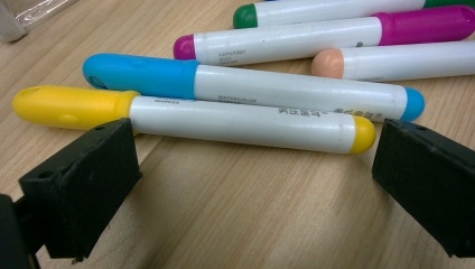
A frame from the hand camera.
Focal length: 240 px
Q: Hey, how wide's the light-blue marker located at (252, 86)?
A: about 1.3 cm
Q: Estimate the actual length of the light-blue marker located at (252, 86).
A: about 13.3 cm
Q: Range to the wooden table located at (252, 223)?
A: about 8.8 cm
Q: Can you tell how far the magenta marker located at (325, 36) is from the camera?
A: about 10.3 cm
